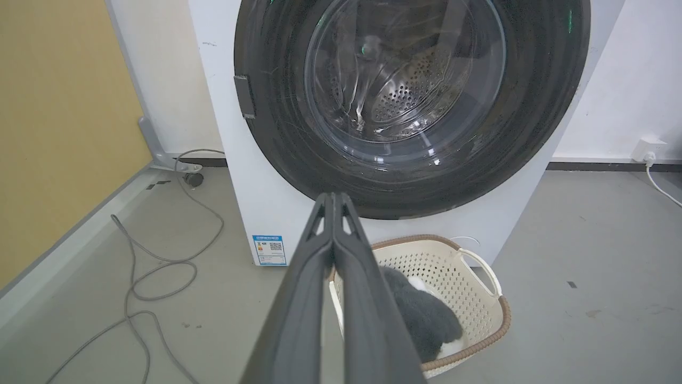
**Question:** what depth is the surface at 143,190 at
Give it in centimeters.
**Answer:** 100 centimeters.

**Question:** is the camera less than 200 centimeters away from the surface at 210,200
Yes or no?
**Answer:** Yes.

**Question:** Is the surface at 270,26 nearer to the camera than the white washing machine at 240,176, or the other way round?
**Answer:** The surface at 270,26.

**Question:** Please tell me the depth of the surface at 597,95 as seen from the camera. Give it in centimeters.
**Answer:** 93 centimeters.

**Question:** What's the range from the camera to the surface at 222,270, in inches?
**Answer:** 28 inches.

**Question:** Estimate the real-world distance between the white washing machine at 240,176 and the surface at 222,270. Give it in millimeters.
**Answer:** 333 millimeters.

